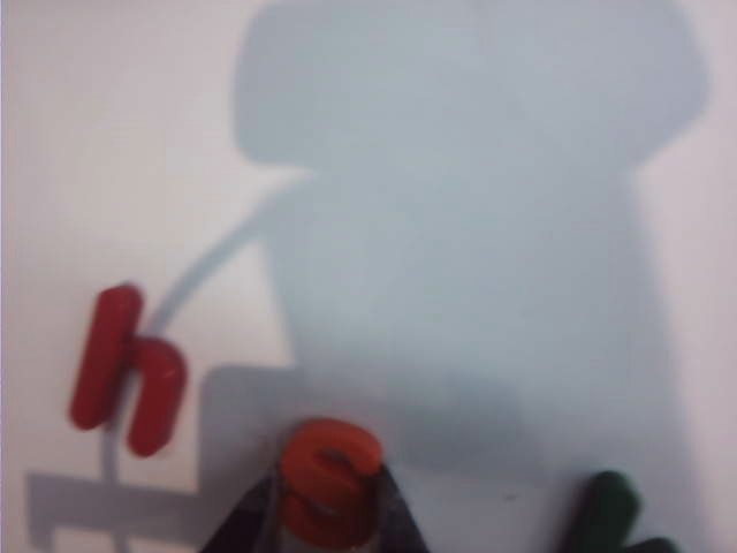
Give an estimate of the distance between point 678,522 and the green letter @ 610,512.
Approx. 12 millimeters
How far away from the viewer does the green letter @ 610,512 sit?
Approx. 89 millimeters
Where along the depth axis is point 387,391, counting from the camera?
Approx. 95 millimeters
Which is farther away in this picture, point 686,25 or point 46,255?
Point 46,255
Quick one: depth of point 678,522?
Approx. 89 millimeters
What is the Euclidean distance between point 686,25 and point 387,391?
Approx. 76 millimeters
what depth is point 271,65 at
Approx. 91 millimeters
